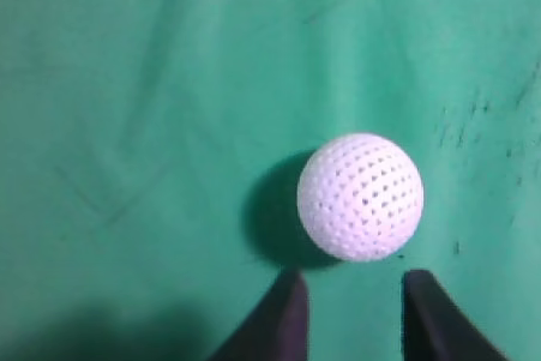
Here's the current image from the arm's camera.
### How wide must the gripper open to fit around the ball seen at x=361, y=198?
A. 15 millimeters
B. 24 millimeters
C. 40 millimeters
C

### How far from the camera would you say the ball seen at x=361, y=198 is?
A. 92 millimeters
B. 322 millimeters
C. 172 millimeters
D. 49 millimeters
C

